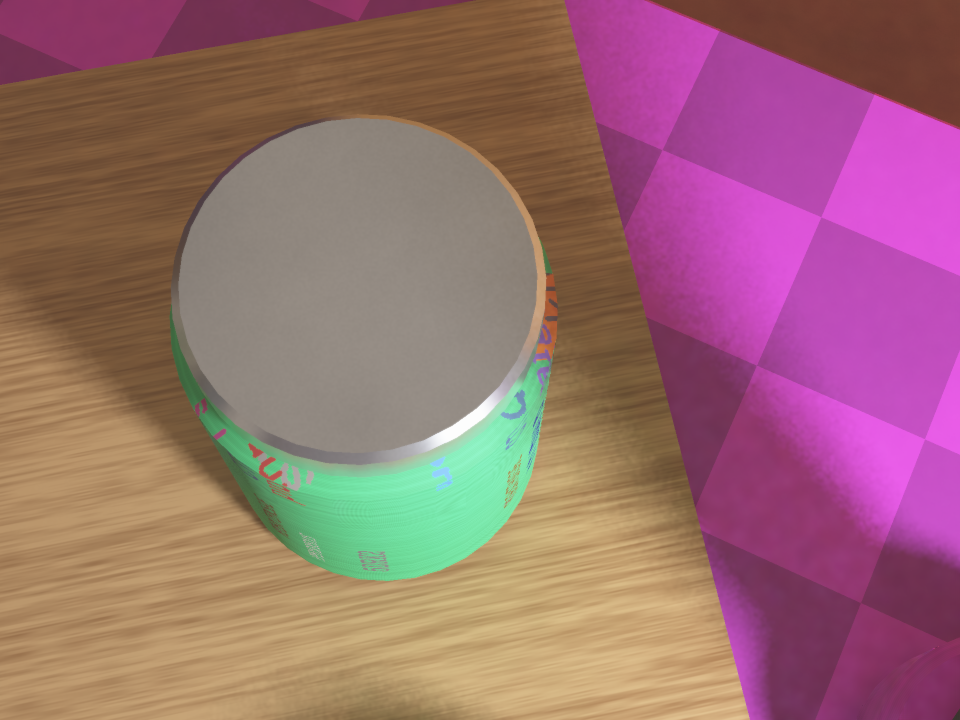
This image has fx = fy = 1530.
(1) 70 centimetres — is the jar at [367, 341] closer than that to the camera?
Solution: Yes
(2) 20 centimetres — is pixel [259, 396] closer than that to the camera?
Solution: No
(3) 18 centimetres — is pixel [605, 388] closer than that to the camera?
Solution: No
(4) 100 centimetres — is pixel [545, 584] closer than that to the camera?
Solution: Yes
